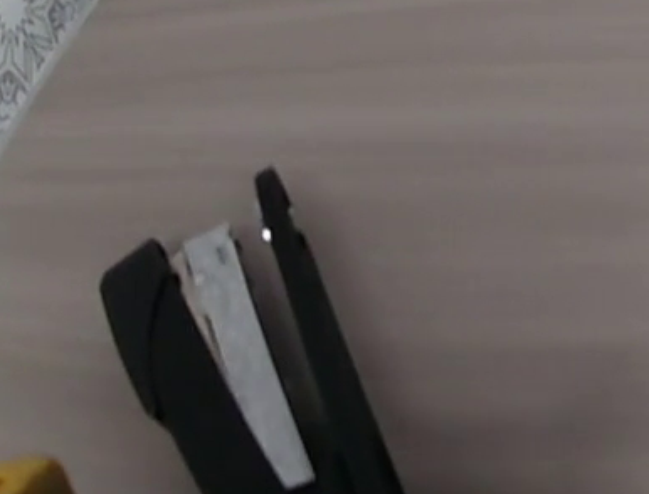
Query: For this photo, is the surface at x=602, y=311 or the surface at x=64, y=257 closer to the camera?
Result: The surface at x=602, y=311
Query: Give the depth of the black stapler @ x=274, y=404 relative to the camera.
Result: 7.2 inches
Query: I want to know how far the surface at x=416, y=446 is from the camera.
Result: 7.7 inches
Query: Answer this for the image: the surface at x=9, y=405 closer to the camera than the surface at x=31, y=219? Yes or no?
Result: Yes
